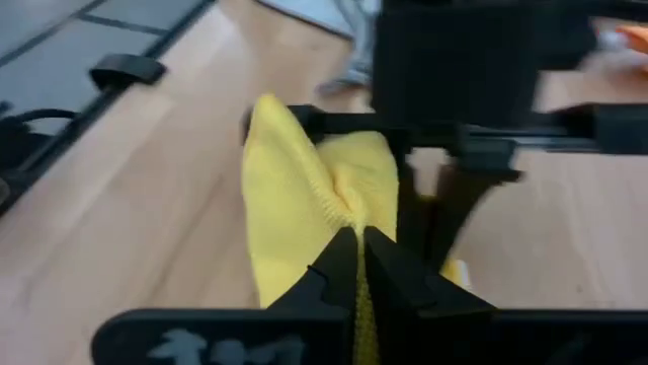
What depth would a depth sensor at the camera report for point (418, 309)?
~0.058 m
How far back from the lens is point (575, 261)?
~0.194 m
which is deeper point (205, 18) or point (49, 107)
point (205, 18)
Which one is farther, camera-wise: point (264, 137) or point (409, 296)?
point (264, 137)
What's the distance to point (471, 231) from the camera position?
~0.203 m
